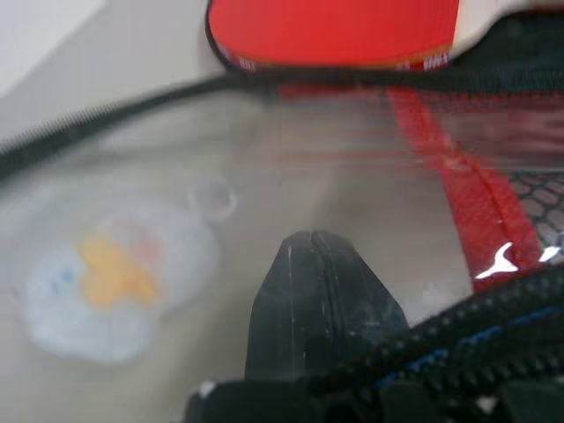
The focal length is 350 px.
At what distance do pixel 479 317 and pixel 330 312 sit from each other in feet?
0.082

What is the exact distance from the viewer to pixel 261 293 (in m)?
0.078

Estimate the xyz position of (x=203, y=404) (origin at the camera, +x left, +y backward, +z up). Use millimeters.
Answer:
(11, -50, -28)

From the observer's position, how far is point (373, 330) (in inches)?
2.62

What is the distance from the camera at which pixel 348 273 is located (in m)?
0.071

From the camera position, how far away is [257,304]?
74 millimetres

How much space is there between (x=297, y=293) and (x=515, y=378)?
1.47 inches

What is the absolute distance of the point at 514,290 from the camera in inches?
2.58

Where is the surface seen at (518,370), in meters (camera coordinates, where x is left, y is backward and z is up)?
(-0.039, -0.057, -0.026)

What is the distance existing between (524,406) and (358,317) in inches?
1.08

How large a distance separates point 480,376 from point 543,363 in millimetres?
14

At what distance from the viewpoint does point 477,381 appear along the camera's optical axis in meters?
0.053

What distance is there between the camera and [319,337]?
0.208 ft

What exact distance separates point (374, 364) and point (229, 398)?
0.088 feet

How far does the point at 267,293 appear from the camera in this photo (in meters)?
0.074

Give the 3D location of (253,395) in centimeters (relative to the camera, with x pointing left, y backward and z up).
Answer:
(0.4, -5.2, -2.7)

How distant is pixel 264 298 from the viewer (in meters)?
0.073
